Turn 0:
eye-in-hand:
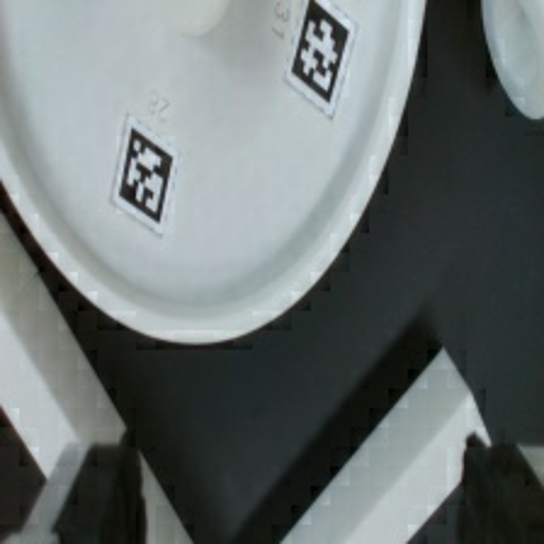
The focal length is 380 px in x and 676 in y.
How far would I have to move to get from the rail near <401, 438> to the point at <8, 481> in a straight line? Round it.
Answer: 21 cm
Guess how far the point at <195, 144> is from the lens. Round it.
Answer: 18 cm
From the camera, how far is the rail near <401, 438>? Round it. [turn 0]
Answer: 19 cm
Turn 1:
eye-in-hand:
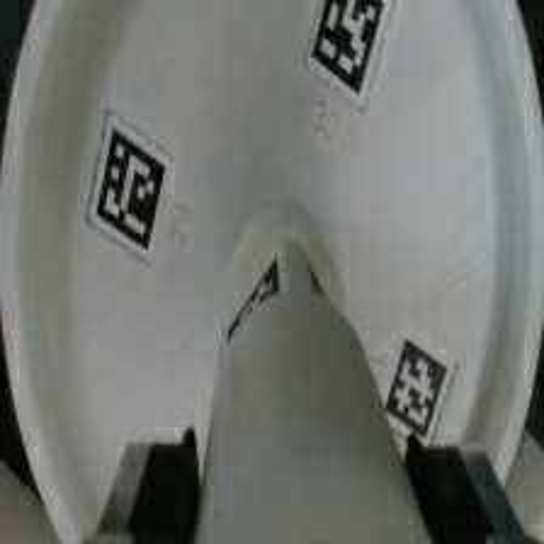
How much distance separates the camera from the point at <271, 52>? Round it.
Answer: 15 cm
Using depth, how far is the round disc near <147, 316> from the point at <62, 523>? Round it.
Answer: 6 cm
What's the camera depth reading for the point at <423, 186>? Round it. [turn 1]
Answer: 16 cm
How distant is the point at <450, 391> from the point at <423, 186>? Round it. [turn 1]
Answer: 5 cm
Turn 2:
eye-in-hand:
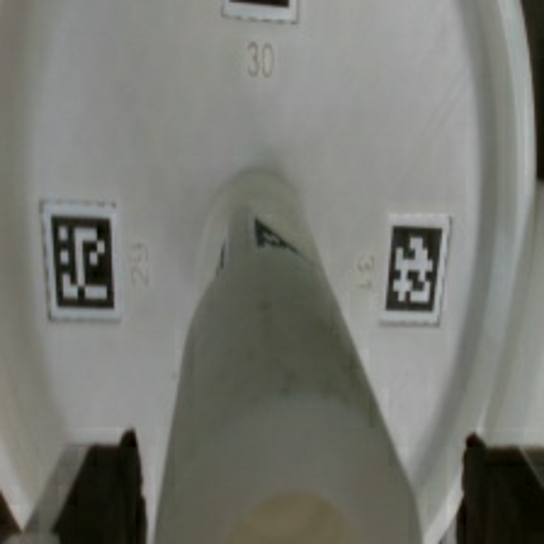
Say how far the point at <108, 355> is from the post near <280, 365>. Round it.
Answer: 11 cm
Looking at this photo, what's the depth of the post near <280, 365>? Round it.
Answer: 6 cm
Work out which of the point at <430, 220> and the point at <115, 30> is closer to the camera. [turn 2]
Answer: The point at <115, 30>
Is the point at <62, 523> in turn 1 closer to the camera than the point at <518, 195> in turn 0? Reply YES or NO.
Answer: YES
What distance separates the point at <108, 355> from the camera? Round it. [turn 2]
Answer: 15 cm
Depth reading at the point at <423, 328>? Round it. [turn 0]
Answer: 21 cm
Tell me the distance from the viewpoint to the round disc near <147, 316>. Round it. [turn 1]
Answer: 16 cm
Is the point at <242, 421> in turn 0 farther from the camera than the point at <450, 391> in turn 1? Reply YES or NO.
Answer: YES
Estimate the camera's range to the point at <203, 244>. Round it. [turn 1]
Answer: 16 cm
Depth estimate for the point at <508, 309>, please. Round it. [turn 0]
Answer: 21 cm
